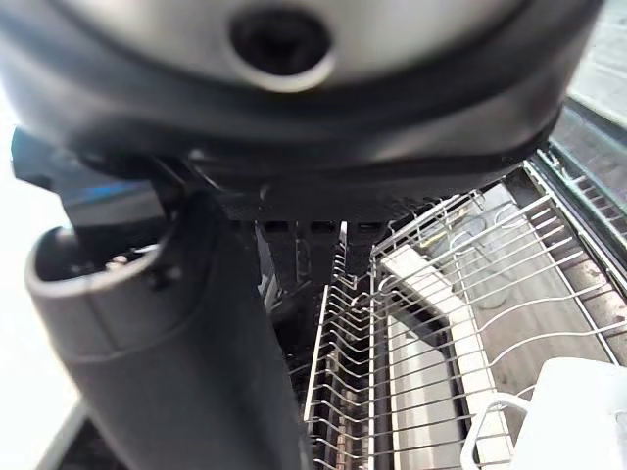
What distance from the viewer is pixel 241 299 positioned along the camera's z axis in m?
0.064

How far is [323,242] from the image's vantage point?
5.08 inches

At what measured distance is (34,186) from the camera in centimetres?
4.9

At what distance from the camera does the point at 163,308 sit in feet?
0.161

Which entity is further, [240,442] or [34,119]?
[240,442]

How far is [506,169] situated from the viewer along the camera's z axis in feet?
0.210

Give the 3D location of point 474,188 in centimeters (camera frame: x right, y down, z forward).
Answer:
(3.6, -1.3, 6.6)

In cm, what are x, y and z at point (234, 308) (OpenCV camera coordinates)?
(-1.6, 1.3, 6.1)

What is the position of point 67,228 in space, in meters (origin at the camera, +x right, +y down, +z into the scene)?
(-0.043, -0.003, 0.052)

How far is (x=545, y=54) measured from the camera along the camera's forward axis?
0.045 meters

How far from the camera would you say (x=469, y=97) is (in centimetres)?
4.8

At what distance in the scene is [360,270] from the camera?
16.3 centimetres

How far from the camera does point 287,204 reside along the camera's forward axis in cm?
7.0

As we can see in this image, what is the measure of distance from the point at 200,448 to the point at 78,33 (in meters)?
0.073

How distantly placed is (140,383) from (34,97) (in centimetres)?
4.7

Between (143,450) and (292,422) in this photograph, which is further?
(292,422)

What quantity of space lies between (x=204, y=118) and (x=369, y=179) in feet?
0.107

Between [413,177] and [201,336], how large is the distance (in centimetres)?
5.2

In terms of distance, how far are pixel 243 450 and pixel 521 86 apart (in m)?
0.091

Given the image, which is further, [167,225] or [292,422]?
[292,422]

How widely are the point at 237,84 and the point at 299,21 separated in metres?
0.012
